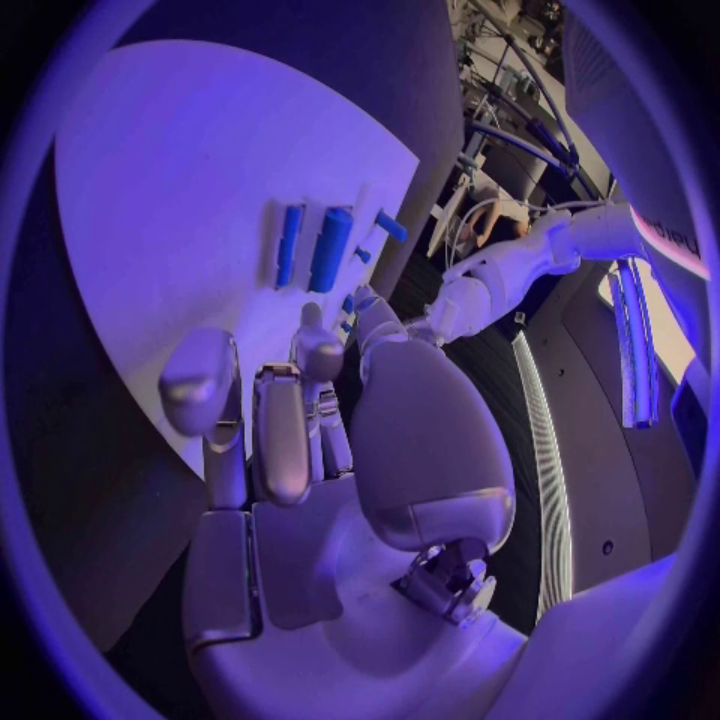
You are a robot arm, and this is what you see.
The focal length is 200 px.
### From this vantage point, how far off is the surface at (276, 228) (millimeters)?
About 115 mm.

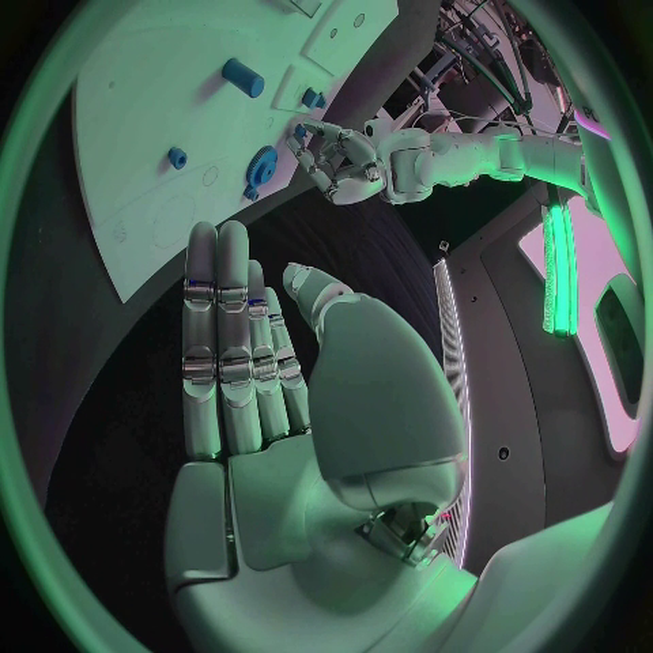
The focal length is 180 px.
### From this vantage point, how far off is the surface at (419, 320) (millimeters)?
About 1724 mm.

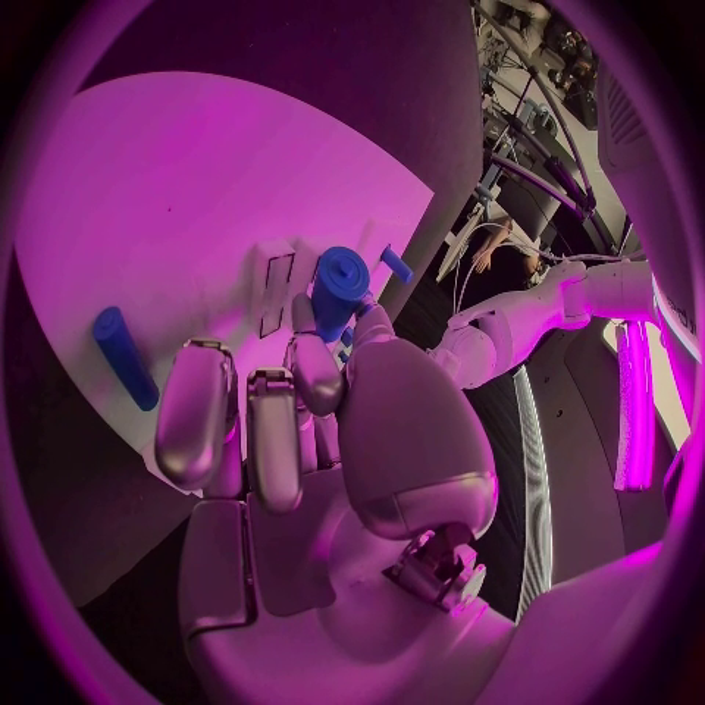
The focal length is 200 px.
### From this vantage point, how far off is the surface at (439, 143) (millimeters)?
About 172 mm.

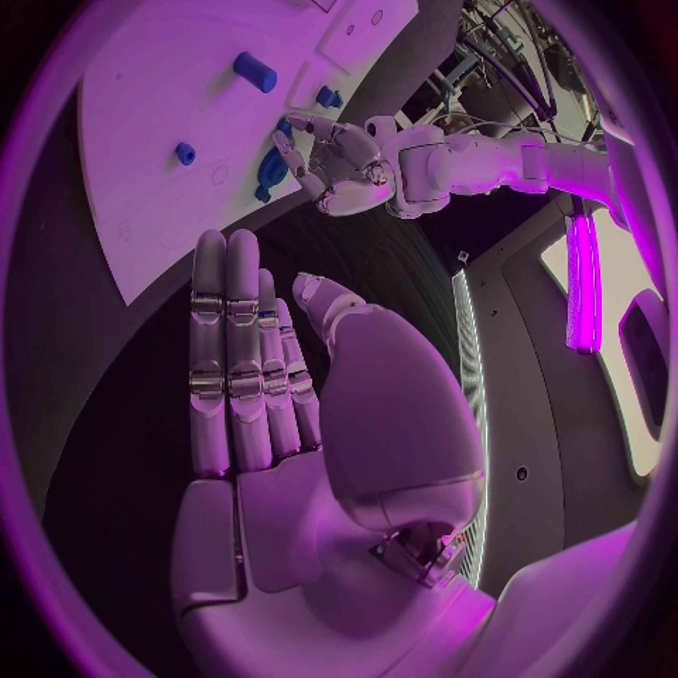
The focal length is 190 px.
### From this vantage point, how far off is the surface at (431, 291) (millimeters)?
About 1901 mm.

